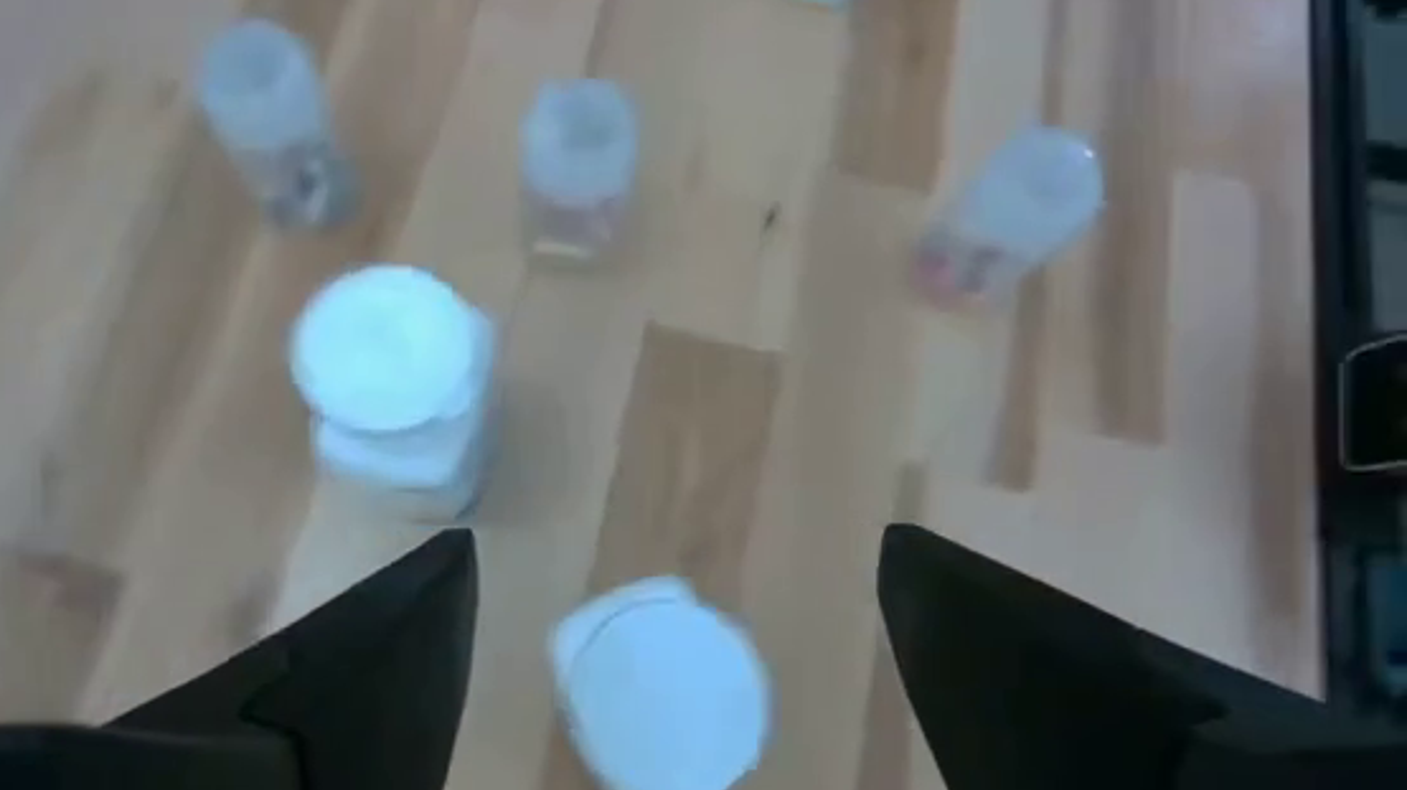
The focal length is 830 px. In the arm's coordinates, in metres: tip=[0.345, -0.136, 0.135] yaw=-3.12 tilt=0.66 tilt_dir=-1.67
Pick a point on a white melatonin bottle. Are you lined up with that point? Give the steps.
White melatonin bottle: pixel (659, 697)
Spot straight below the gripper: (626, 605)
Error right in the picture ≈ 0.007 m
Error up in the picture ≈ -0.018 m
Picture right, in the arm's axes = (cos(yaw), sin(yaw)) = (cos(-3.12), sin(-3.12)) = (-1.000, -0.022)
Picture up, in the arm's axes = (-sin(yaw), cos(yaw)) = (0.022, -1.000)
Move = error right × picture right + error up × picture up = 0.007 × (-1.000, -0.022) + (-0.018) × (0.022, -1.000) = (-0.007, 0.018) m
Goal = tip + move = (0.345, -0.136) + (-0.007, 0.018) = (0.338, -0.118) m
Distance to move = √((-0.007)² + 0.018²) = 0.019 m
Lined up (within 0.02 m)? 0.019 < 0.02, so yes
